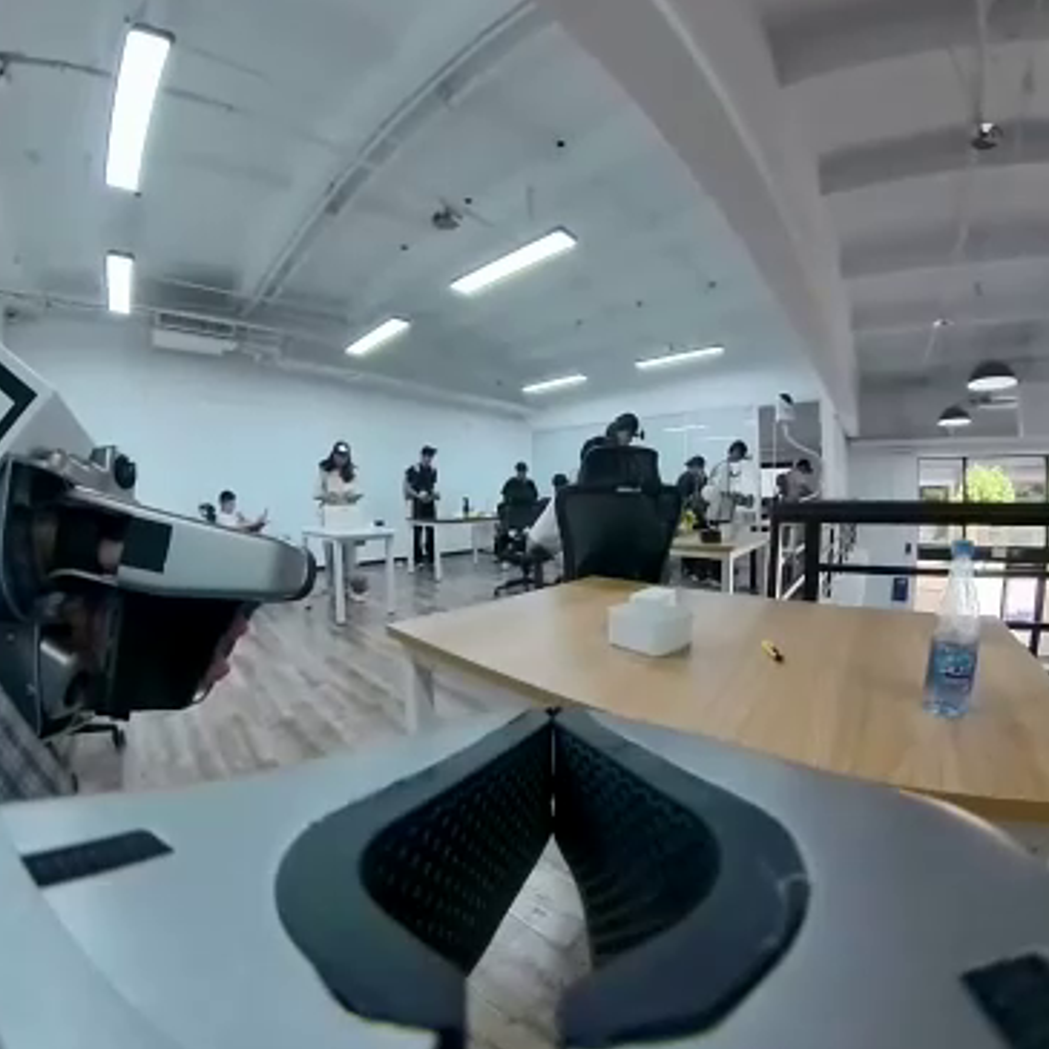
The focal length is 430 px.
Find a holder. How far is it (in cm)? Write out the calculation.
Position in the image: (650, 619)
Edges: (607, 622), (691, 622)
Span in the image = 691 - 607 = 84 px
Physical span ≈ 15.5 cm
Depth = focal length × physical span / span in the image = 430 × 15.5 / 84 = 79.3 cm
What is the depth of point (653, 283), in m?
4.932
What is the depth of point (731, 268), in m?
4.472
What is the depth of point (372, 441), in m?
6.109
